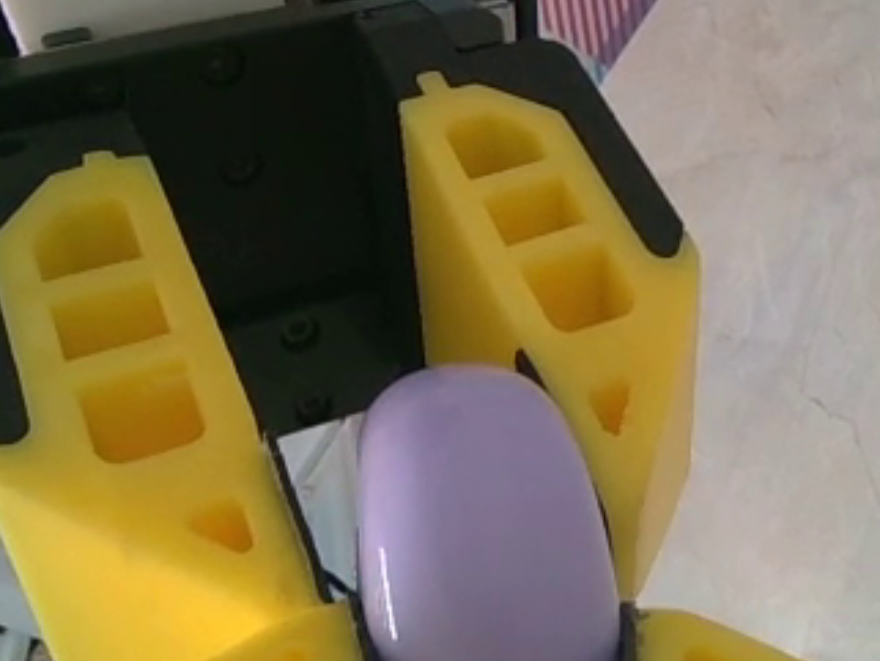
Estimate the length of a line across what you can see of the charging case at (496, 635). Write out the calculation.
Actual size ≈ 1.8 cm
Opposite edges: (373, 650), (621, 620)
Size in pixels = sqrt((621 - 373)^2 + (650 - 620)^2) = 250 px
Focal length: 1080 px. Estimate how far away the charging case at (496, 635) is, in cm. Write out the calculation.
Depth = focal length * actual size / size in pixels = 1080 * 1.8 / 250 = 7.8 cm
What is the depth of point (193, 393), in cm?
10.6
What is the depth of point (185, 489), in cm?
9.8
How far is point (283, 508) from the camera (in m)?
0.098
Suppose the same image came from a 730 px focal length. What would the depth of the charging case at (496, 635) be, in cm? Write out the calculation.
Depth = focal length * actual size / size in pixels = 730 * 1.8 / 250 = 5.3 cm
